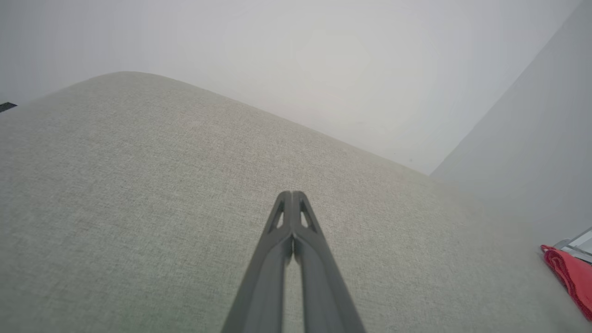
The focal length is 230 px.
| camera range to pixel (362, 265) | 23.4 centimeters |
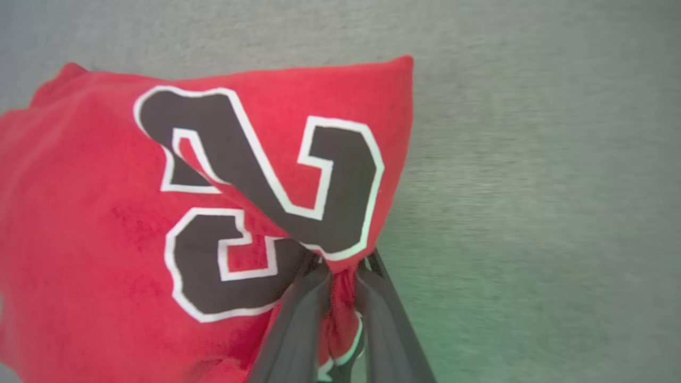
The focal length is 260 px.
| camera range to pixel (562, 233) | 11.6 centimeters |
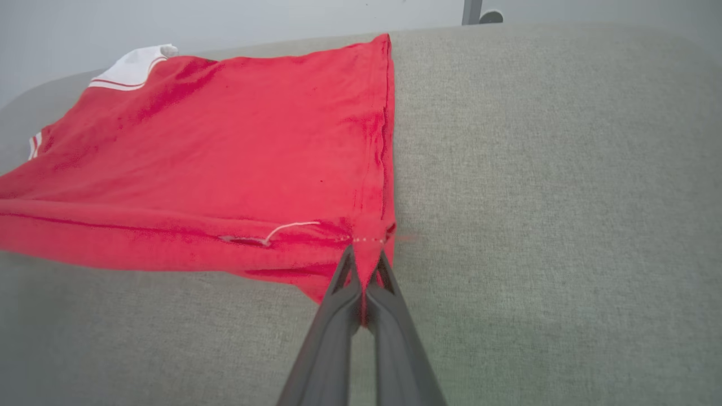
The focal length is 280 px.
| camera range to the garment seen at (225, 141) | 26.2 centimeters |
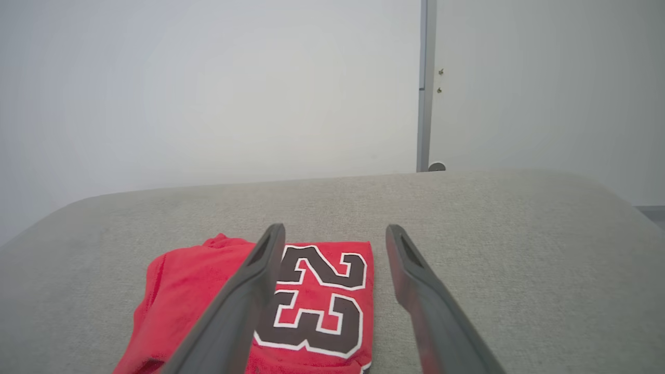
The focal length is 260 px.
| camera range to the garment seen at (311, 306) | 19.8 centimeters |
